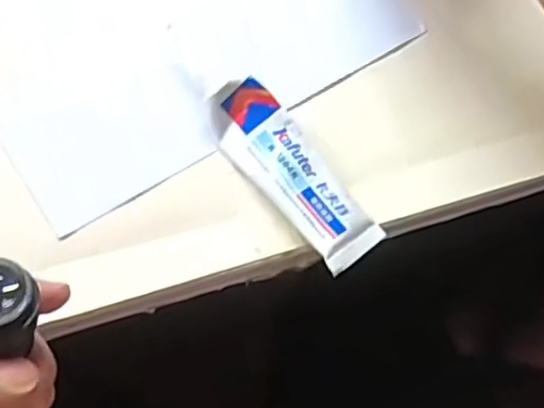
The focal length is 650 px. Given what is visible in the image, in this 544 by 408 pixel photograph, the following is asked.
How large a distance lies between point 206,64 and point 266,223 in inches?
3.68

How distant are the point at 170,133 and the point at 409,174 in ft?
0.491

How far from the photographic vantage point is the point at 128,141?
328mm

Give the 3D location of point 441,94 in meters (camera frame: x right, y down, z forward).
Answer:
(0.094, -0.063, 0.396)

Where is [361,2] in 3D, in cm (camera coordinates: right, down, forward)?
(4.8, -11.5, 38.6)

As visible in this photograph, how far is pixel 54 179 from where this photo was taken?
31.0 cm

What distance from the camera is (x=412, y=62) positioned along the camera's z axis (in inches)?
15.37

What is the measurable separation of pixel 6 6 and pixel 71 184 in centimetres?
11.3

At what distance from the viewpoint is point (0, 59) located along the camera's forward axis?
32.7cm

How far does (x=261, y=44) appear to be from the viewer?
36.5cm

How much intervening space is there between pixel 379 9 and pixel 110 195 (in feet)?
0.619

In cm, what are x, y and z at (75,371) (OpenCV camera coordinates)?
(-19.3, 16.4, 60.7)

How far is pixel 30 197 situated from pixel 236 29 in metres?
0.149

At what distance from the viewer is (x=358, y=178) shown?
0.399 metres

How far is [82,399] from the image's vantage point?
1.978ft

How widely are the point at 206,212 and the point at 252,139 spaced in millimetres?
44

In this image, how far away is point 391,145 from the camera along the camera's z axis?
1.307 ft

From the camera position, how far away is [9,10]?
1.115 feet
